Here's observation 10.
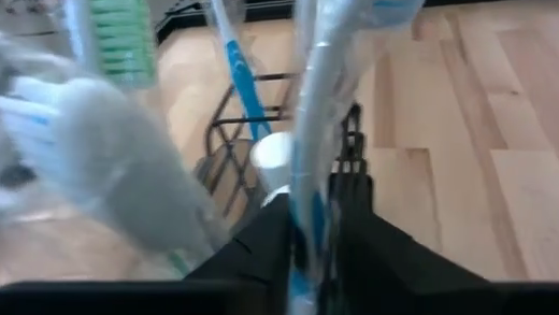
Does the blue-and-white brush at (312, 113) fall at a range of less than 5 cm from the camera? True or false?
false

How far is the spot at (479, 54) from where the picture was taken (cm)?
It's roughly 37.5 cm from the lens.

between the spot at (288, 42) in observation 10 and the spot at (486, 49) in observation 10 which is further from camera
The spot at (288, 42) in observation 10 lies farther out.

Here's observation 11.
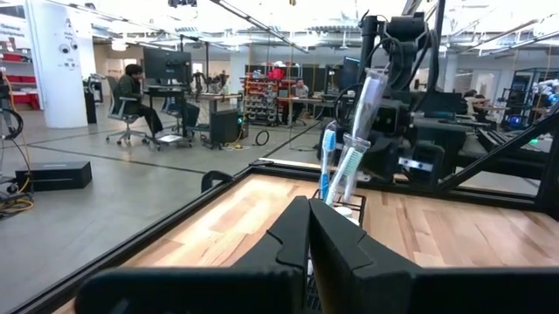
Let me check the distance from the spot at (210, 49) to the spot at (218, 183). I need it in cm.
My estimate is 458.4 cm.

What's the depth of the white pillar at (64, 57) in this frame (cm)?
Close to 379.9 cm.

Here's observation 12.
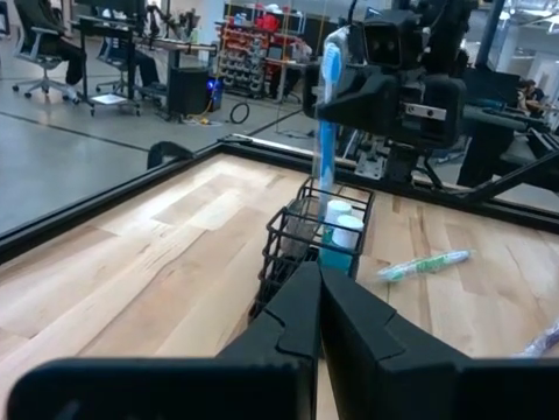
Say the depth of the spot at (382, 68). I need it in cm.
It's 38.0 cm away.

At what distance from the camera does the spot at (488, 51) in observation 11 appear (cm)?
Maybe 415.4 cm.

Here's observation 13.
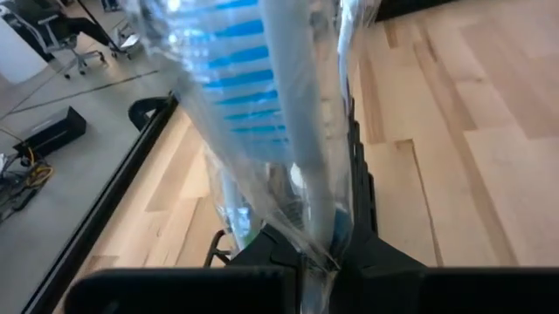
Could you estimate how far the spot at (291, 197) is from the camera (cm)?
Approximately 7.4 cm.

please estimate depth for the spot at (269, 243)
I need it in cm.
Approximately 6.9 cm.

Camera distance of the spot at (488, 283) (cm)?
3.5 cm from the camera.

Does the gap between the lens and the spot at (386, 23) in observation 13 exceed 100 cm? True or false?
false

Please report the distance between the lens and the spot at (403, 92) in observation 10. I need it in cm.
Roughly 34.6 cm.

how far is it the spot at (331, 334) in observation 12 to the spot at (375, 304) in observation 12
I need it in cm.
About 1.5 cm.

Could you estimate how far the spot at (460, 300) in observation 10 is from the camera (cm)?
Somewhere near 4.4 cm.

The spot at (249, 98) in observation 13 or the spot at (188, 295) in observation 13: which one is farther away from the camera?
The spot at (249, 98) in observation 13 is further.

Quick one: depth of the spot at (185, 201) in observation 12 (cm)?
I'd say 55.6 cm.

